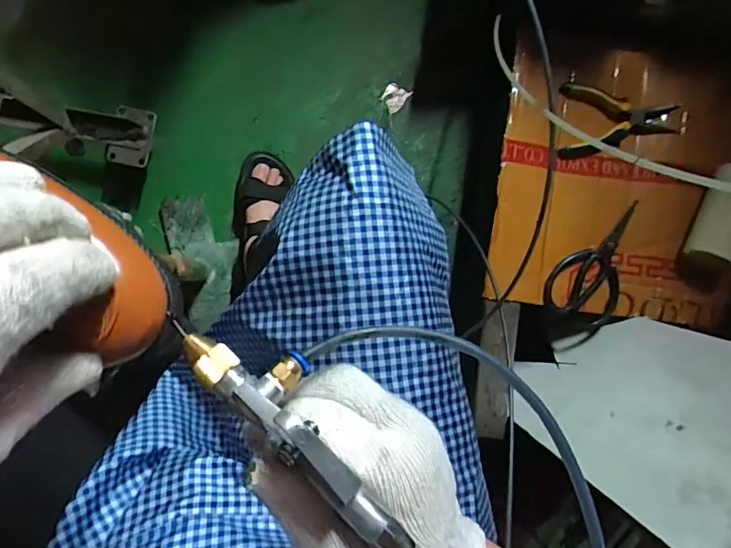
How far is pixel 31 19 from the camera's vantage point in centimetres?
86.7

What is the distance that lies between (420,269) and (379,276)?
0.042 metres

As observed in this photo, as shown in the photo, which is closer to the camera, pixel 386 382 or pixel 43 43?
pixel 386 382

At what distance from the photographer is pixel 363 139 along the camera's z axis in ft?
1.244

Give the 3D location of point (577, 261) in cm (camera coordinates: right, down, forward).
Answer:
(33.3, -2.0, 73.9)

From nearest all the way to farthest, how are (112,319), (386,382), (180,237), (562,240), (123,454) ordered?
(112,319) → (386,382) → (123,454) → (562,240) → (180,237)

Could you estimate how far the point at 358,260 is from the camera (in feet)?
1.198

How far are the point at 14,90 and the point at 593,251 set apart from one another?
85.6cm

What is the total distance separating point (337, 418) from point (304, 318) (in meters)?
0.175

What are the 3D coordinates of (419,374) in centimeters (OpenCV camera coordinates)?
(4.3, 8.0, 37.5)

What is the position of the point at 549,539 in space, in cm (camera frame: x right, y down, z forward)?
(26.3, 37.8, 67.2)

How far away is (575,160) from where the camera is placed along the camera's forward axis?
75.3 cm

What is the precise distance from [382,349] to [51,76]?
0.897 meters

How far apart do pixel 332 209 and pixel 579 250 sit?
51.7 centimetres

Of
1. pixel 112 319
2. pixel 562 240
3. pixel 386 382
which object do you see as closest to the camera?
pixel 112 319

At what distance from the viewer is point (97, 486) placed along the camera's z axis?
1.308 feet

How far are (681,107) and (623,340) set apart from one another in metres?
0.392

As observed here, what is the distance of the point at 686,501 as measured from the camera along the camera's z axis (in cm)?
47.9

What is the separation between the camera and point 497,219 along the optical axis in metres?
0.723

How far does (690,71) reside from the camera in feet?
2.442

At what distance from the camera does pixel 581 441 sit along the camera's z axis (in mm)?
654

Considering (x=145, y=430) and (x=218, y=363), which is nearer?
(x=218, y=363)

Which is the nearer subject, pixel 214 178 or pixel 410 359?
pixel 410 359
